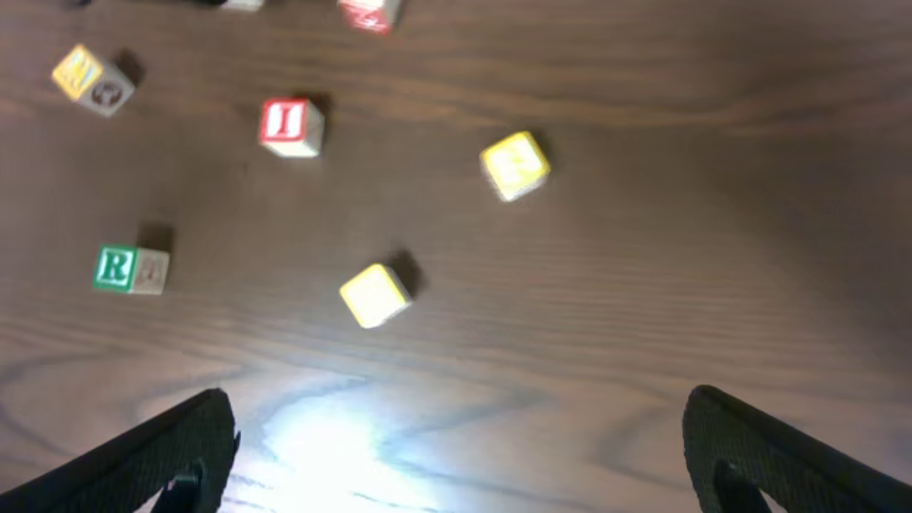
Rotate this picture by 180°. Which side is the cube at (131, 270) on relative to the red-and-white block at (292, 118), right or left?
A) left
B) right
B
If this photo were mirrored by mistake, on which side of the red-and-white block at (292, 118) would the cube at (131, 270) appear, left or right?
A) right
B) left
A
